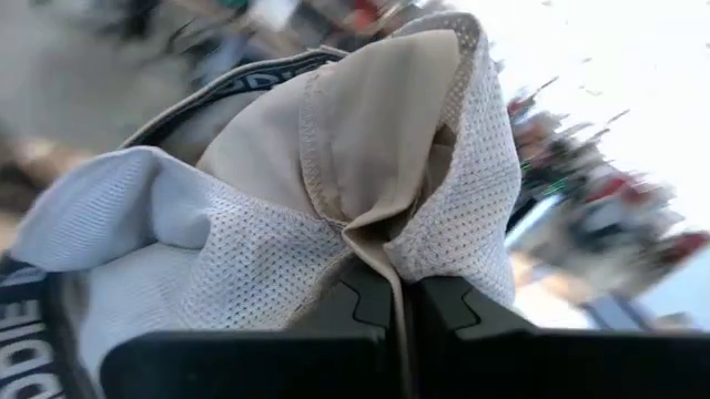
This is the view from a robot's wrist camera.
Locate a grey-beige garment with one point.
(x=372, y=249)
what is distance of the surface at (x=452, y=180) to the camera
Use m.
Approximately 0.081 m
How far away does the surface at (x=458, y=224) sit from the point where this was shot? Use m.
Approximately 0.083 m
